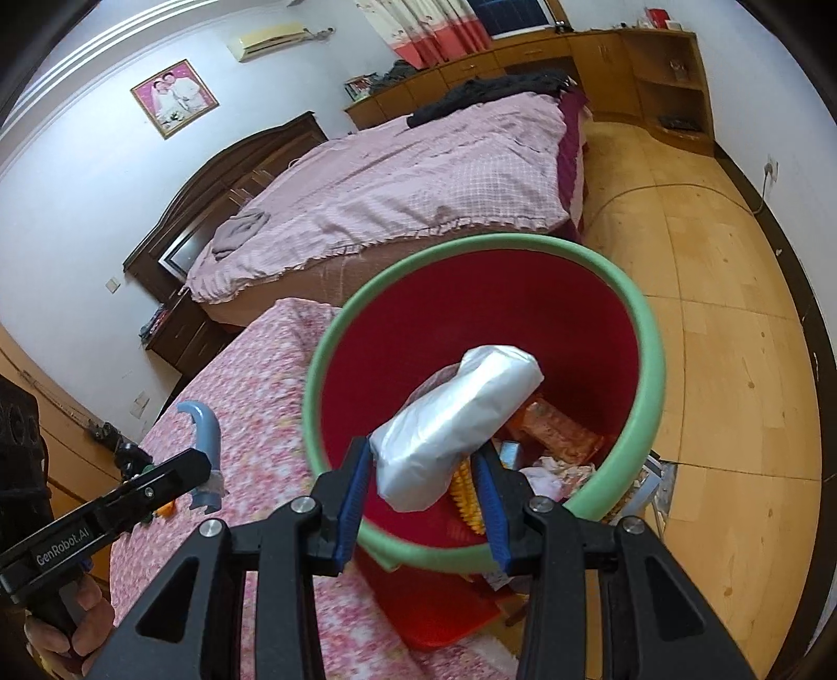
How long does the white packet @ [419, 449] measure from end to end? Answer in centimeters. 7 centimeters
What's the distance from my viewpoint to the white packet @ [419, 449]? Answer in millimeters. 100 millimeters
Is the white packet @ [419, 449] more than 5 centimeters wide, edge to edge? no
